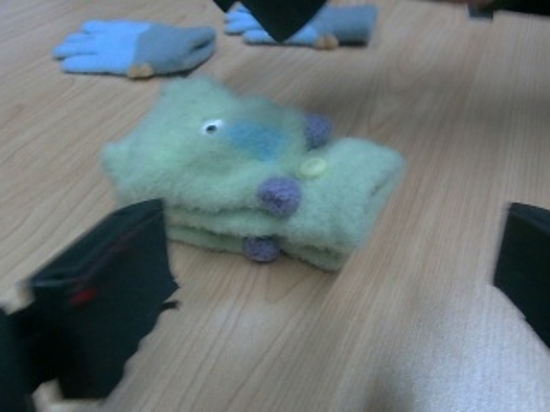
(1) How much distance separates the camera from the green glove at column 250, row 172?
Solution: around 14.6 cm
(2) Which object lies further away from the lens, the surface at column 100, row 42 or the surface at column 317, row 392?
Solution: the surface at column 100, row 42
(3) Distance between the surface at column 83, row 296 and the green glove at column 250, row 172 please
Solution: around 9.1 cm
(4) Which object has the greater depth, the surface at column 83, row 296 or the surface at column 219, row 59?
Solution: the surface at column 219, row 59
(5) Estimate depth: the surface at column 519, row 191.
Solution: around 18.3 cm
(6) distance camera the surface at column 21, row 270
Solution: around 16.6 cm
